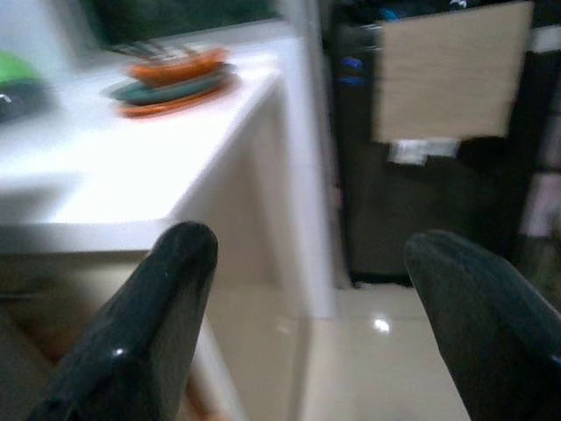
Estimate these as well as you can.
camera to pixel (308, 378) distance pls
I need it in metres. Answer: 0.952
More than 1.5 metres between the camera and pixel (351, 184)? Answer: no
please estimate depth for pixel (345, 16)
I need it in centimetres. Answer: 86.4
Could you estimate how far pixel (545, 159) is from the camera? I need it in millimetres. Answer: 938
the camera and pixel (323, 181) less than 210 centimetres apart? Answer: yes
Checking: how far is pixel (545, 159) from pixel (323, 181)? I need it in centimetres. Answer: 59.2
